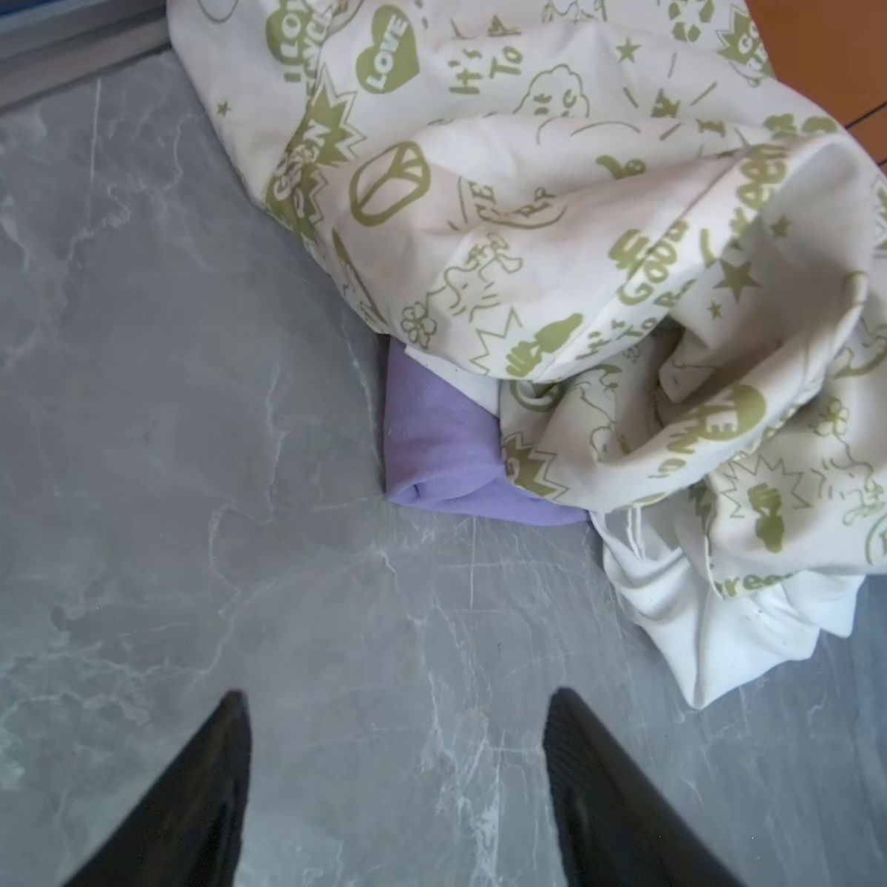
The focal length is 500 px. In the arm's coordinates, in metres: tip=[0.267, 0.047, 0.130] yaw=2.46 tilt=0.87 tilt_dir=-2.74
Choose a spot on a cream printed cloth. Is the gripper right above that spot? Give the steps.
Cream printed cloth: at (593, 230)
Going straight down, the gripper lands at: (253, 653)
Gap right in the picture ≈ 0.059 m
Gap up in the picture ≈ 0.118 m
Picture right, in the arm's axes = (cos(yaw), sin(yaw)) = (cos(2.46), sin(2.46)) = (-0.777, 0.630)
Picture up, in the arm's axes = (-sin(yaw), cos(yaw)) = (-0.630, -0.777)
Move = gap right * picture right + gap up * picture up = 0.059 * (-0.777, 0.630) + 0.118 * (-0.630, -0.777) = (-0.120, -0.055) m
Goal = tip + move = (0.267, 0.047) + (-0.120, -0.055) = (0.147, -0.008) m
Length of the move = sqrt((-0.120)^2 + (-0.055)^2) = 0.132 m
Lined up (within 0.02 m)? 0.132 >= 0.02, so no
